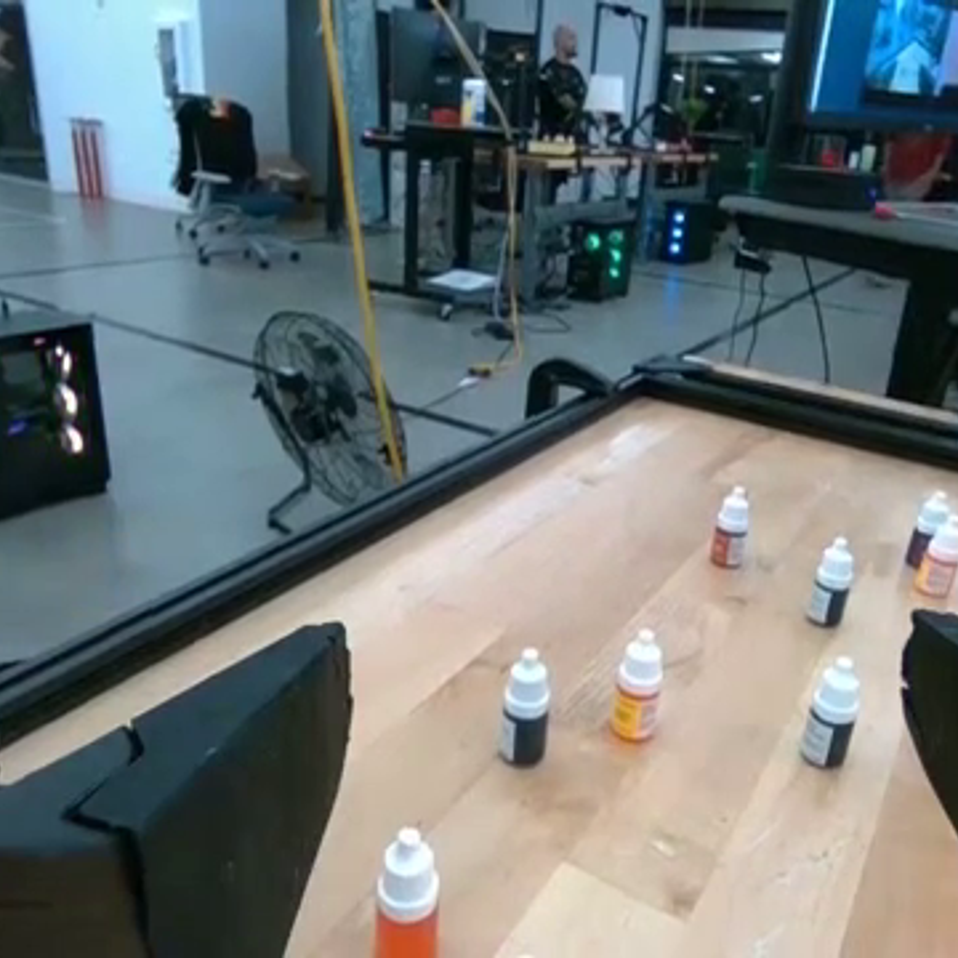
(1) Looking through the gripper camera, what's the vertical distance between the gripper's aim line and the tiny white-capped bottle at 834,714, in millimeters? Positive means up.
Solution: -153
(2) Quick one: depth of the tiny white-capped bottle at 834,714, in millimeters?
Solution: 355
(3) how far to strafe and how far to raise or lower to aim at the small food coloring bottle at 645,661
(in millimeters) Positive means right and up.
Solution: (+32, -136)
(4) Is the gripper going to be short of the tiny white-topped bottle at 834,576 even after moving 750 mm in the direction it points? Yes or no?
Solution: no
(5) Along the direction of approach, how far does the small food coloring bottle at 645,661 lie ahead of the tips, in millimeters?
Solution: 219
(6) What lateral correction lines the TCP up with the tiny white-capped bottle at 834,714, in millimeters? Use signs: + is right.
Solution: +110
